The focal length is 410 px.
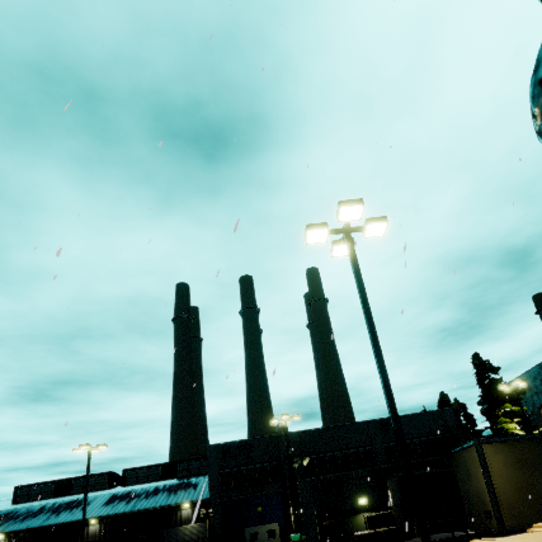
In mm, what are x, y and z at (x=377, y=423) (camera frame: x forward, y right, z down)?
(39384, 10934, 15585)

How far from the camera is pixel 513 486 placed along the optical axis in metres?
12.3

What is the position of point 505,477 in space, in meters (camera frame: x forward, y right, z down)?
(12.45, 7.80, 6.89)

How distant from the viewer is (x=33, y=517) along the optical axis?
40125mm

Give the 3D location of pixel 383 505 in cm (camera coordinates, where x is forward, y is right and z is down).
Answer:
(2893, 861, 1780)

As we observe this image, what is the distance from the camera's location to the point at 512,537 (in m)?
6.88

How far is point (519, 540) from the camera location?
21.1 ft

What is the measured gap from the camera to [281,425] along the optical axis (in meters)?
39.0

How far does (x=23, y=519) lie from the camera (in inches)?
1570

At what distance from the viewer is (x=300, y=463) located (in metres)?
37.7

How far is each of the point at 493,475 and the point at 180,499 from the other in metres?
34.3

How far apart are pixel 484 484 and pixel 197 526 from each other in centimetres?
3852

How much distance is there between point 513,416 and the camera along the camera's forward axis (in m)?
34.2

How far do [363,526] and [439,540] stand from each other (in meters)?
6.20

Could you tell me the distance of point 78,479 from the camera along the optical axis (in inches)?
1880

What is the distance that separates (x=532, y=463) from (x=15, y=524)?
45.4 metres

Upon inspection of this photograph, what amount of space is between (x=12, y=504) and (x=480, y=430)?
6622 cm
